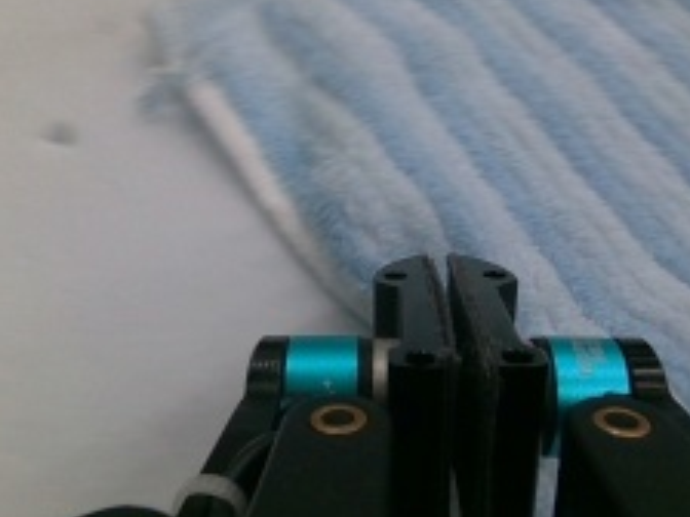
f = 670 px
Depth estimate for the point at 537,272, please. [centimetres] Answer: In camera coordinates, the point at 537,272 has a depth of 12.1 cm.
Please determine whether the point at 201,438 is closer to the camera than the point at 127,41. Yes or no? Answer: Yes
Need depth of the point at 666,336 from the camera. [centimetres] Answer: In this image, the depth of the point at 666,336 is roughly 11.4 cm.
Is the point at 269,260 nearer than 18 cm to the camera or not? Yes or no? Answer: Yes
Give the depth of the point at 494,441 relative to the camera. [centimetres] Answer: The point at 494,441 is at a depth of 7.5 cm.
